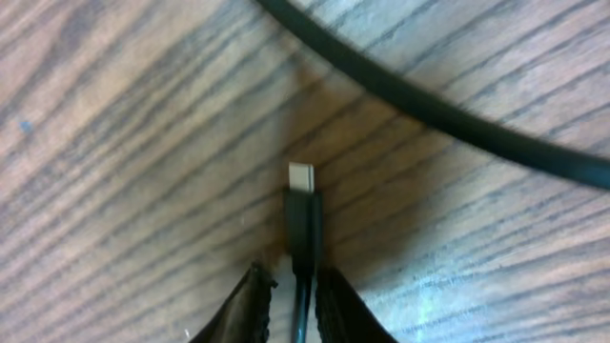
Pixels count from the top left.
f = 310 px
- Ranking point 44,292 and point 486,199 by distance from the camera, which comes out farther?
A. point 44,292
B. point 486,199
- A.
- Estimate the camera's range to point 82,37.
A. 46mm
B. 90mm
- B.
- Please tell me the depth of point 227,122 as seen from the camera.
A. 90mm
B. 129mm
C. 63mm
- A.
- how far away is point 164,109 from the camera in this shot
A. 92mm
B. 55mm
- A.
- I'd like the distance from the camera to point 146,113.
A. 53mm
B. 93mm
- B.
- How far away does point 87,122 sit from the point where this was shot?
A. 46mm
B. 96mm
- B.
